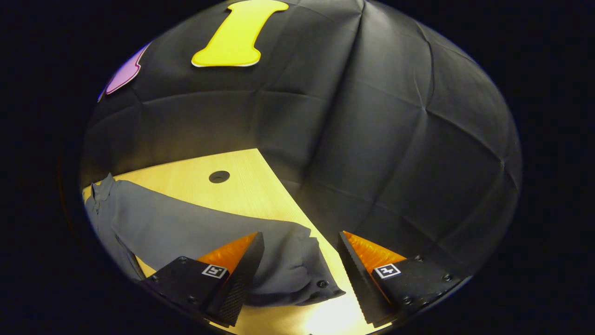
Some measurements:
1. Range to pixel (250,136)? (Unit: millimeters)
440 mm
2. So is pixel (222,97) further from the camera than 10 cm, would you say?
yes
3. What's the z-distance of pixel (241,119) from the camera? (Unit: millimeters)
381 mm
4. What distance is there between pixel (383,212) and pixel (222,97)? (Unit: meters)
0.651 m
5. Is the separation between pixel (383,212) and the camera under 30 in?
yes
